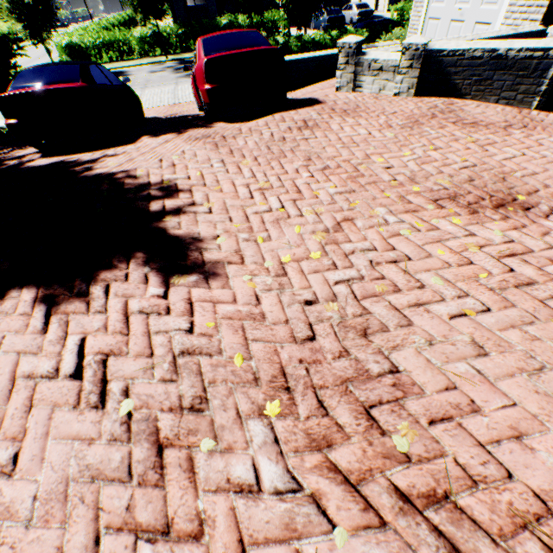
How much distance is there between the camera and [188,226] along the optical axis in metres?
3.16

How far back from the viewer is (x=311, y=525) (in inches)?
53.1

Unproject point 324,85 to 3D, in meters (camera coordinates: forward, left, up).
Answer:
(8.80, -1.53, 6.07)

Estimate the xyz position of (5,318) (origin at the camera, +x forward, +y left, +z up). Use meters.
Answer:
(2.43, 2.38, -0.37)

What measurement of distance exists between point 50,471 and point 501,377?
2811 millimetres

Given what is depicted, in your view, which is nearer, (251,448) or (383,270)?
(251,448)

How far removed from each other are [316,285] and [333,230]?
0.79m

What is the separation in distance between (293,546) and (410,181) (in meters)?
3.58

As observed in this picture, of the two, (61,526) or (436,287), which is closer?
(61,526)

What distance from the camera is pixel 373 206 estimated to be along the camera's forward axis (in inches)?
122

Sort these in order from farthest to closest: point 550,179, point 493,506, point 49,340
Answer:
1. point 550,179
2. point 49,340
3. point 493,506

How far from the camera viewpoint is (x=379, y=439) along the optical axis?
1.58 m

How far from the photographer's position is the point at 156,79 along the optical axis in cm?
1708

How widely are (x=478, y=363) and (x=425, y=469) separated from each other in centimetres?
81

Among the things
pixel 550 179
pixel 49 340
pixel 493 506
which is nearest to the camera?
pixel 493 506

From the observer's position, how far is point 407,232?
9.02 ft

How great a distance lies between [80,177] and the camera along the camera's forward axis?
4578 mm

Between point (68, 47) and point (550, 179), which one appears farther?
point (68, 47)

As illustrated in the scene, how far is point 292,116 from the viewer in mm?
5500

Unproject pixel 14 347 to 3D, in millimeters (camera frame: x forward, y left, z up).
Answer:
(2209, 2095, -570)

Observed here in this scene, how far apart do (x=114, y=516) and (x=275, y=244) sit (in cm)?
226

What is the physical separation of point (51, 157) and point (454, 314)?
7778 millimetres

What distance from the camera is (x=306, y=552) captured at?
1.29m
